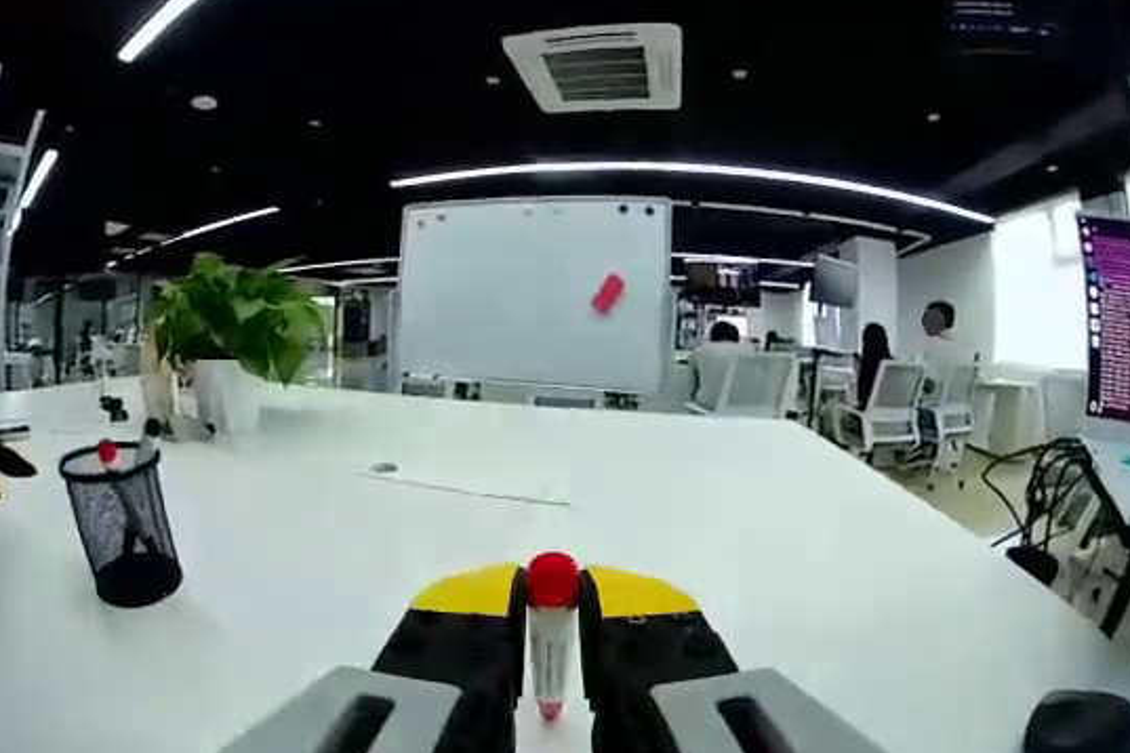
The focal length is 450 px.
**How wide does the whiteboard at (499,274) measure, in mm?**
598 mm

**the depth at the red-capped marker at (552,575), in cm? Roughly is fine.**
11 cm

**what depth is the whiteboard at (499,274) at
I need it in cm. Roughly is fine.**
142 cm

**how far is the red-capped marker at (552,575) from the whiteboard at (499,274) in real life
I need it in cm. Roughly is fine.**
136 cm

